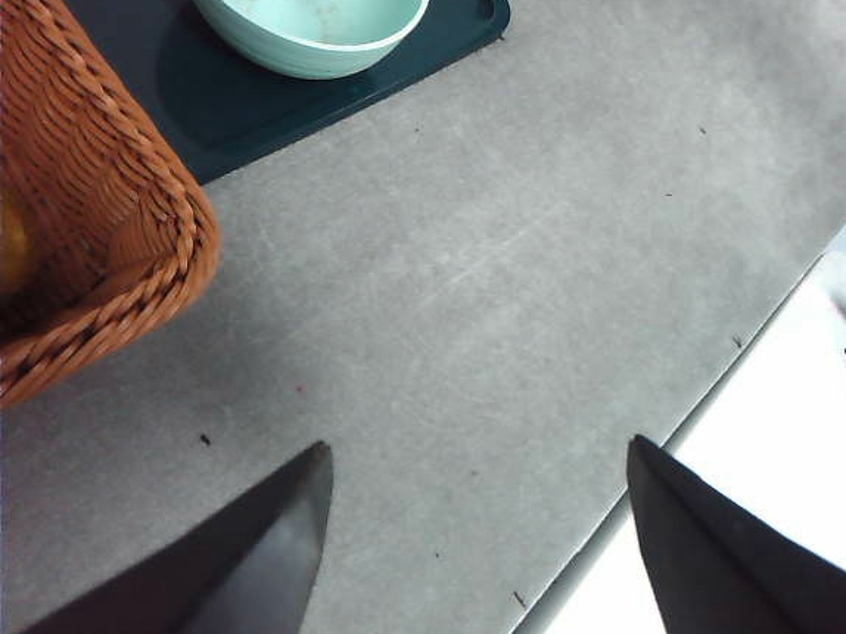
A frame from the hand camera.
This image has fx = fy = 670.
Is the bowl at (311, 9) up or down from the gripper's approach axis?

Up

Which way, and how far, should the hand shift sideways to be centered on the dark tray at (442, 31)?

Left 2.5 centimeters

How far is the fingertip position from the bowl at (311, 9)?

32.6 centimeters

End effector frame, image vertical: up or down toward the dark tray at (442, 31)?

Up

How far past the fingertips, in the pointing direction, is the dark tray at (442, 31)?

33.3 centimeters

